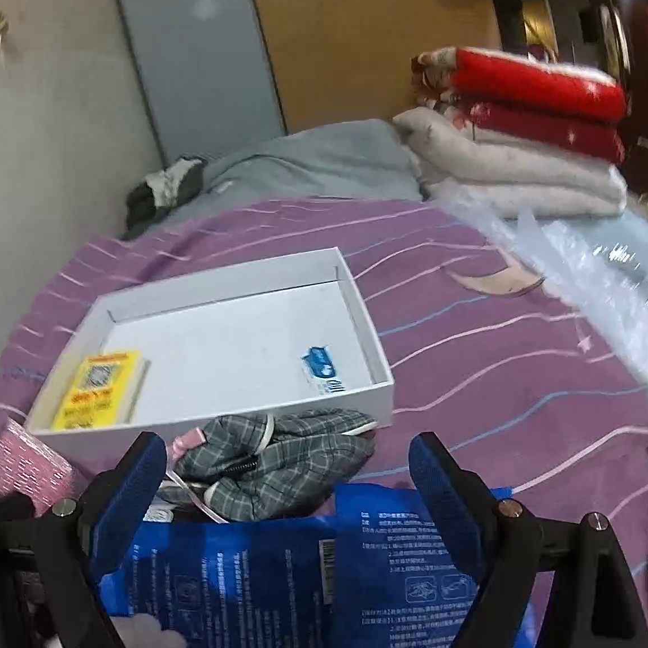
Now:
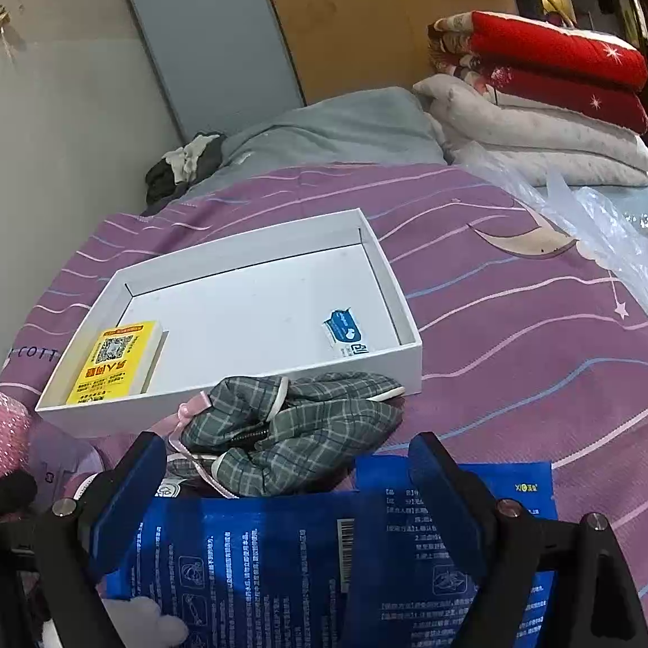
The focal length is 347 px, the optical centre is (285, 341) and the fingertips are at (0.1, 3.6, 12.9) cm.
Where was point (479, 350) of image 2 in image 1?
[447, 385]
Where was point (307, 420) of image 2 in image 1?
[291, 453]
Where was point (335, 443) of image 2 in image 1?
[316, 473]
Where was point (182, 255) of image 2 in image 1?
[165, 284]
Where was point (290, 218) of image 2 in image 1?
[270, 254]
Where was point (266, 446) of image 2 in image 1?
[256, 477]
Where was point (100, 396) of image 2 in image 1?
[87, 423]
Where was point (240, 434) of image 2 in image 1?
[231, 466]
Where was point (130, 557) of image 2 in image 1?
[127, 575]
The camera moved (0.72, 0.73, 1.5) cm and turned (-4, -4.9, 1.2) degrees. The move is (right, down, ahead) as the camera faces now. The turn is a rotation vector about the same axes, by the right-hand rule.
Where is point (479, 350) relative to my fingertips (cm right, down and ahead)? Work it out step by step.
Same point in image 1: (447, 385)
Lens distortion: too large to triangulate
Estimated depth ≈ 18.2 cm
Right of the camera ≈ 11.5 cm
Down from the camera ≈ 0.6 cm
From the fingertips = (right, down, depth) - fingertips = (11.5, 0.6, 18.2) - (0.1, 3.6, 12.9) = (11.4, -3.0, 5.3) cm
If I closed now, would that point be between the fingertips? no
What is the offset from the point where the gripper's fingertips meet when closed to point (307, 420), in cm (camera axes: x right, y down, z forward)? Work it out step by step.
Same point in image 1: (291, 453)
Lens distortion: small
Corrected for the turn = (291, 453) rotated by (4, 4.9, -1.2) degrees = (322, 427)
Parallax in x = 322 - 307 = 15 px
Pixels from centre = 322 - 285 = 37 px
Depth = (focal length × move right - pixels from centre × move ahead) / parallax = (347 × 0.72 - 37 × 1.5) / 15 = (249.84 - 55.5) / 15 = 194.34 / 15 = 13.0 cm
Right of the camera = (x - centre x) × depth / focal length = (307 - 285) × 13.0 / 347 = 0.8 cm
Down from the camera = (y - centre y) × depth / focal length = (420 - 341) × 13.0 / 347 = 3.0 cm
From the fingertips = (right, down, depth) - fingertips = (0.8, 3.0, 13.0) - (0.1, 3.6, 12.9) = (0.7, -0.6, 0.1) cm
If I closed now, would that point be between the fingertips? yes
